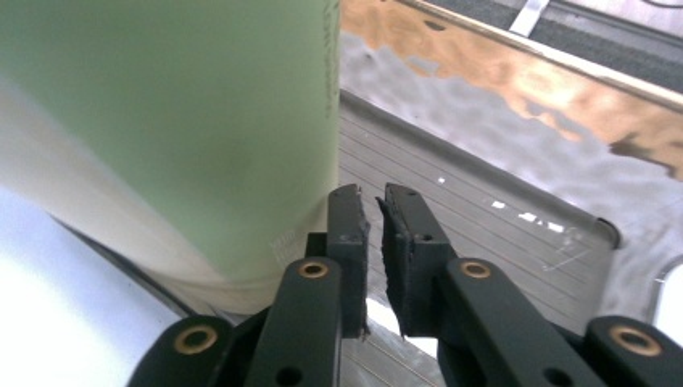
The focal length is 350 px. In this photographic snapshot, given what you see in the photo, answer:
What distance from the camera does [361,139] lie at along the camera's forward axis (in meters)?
0.209

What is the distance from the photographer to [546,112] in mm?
158

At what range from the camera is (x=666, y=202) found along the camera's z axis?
15.6 centimetres

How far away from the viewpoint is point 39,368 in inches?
6.05

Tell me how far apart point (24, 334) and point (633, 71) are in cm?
151.5

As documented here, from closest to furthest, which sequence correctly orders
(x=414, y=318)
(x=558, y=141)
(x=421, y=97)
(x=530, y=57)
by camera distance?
(x=414, y=318) < (x=530, y=57) < (x=558, y=141) < (x=421, y=97)

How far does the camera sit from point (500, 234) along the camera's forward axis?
18.3 cm

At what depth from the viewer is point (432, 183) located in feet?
0.644

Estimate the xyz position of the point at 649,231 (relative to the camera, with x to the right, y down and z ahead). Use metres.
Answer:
(0.145, 0.017, 0.162)

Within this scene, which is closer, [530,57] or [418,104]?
[530,57]

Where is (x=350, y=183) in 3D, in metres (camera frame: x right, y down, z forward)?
(0.006, -0.006, 0.196)

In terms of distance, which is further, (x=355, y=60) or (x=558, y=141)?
(x=355, y=60)

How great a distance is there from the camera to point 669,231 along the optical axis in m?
0.151

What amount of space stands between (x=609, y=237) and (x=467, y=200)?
0.074m

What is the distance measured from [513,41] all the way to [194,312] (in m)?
0.183

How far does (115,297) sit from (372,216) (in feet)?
0.437

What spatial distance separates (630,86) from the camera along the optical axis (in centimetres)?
13.4
